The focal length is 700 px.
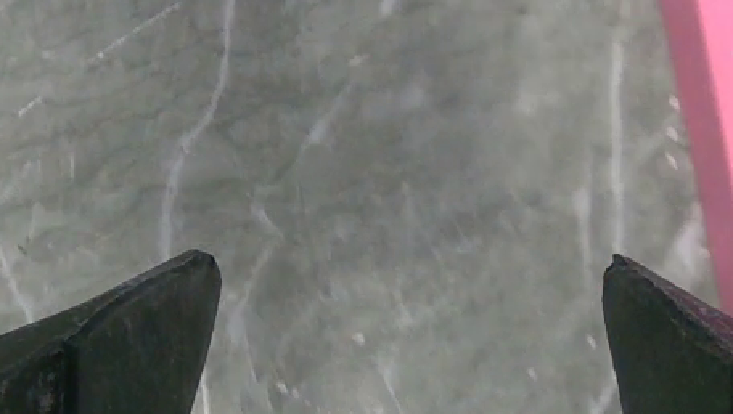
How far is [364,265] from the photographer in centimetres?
21.2

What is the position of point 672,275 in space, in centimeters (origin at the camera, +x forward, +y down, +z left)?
(23.1, 2.4, -10.6)

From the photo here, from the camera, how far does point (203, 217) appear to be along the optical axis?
0.667 ft

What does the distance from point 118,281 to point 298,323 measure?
2.03 inches

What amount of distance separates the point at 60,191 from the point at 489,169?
0.404 ft

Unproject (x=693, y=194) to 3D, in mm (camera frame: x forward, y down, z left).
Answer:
(229, -4, -113)

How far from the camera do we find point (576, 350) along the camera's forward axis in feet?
0.745

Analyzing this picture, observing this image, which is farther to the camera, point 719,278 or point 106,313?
point 719,278

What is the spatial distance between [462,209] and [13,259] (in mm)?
127

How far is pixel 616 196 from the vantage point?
224 millimetres

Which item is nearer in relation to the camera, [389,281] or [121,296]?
[121,296]

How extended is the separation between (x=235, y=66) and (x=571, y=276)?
124 millimetres

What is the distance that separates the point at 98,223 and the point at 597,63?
15.8 cm

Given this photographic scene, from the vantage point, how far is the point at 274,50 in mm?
202

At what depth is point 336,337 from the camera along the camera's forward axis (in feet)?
0.699

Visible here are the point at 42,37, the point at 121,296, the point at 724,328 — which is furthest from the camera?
the point at 42,37

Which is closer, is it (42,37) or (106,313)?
(106,313)

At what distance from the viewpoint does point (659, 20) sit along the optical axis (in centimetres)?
22.1

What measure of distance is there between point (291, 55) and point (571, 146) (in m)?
0.093

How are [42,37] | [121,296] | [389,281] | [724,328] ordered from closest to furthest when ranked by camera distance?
[724,328]
[121,296]
[42,37]
[389,281]

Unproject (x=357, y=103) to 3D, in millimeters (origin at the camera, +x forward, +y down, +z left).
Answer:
(207, -31, 2)

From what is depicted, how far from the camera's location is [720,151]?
22.0 cm

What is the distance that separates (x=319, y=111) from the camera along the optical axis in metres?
0.206
